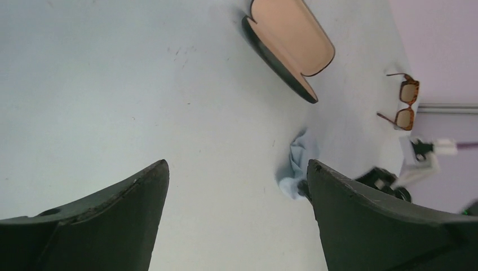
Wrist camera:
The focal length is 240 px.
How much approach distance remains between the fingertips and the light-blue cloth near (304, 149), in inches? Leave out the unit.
6.6
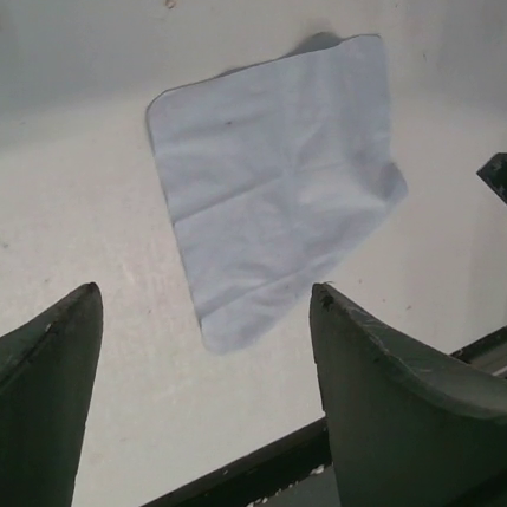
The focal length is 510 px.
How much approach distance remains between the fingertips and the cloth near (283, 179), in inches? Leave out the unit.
3.9
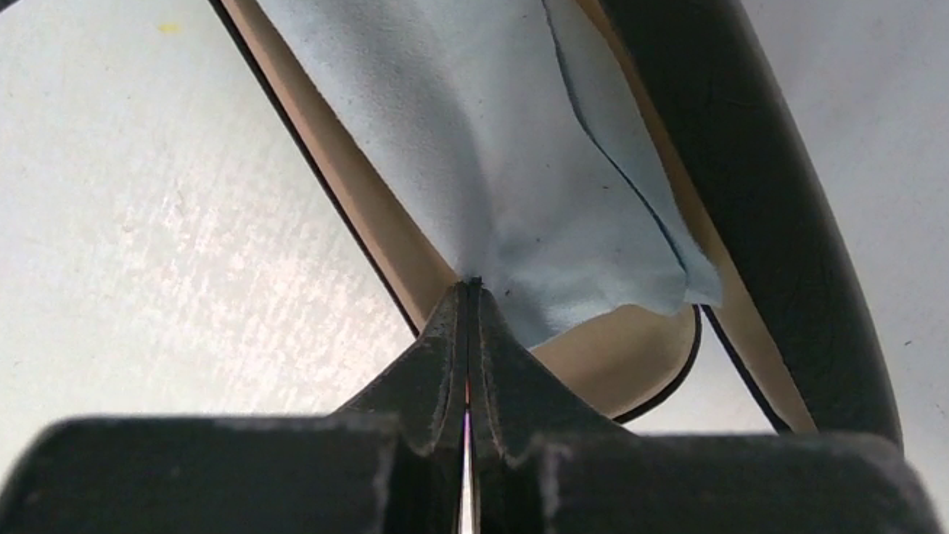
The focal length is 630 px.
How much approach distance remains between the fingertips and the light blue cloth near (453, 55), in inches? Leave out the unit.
1.2
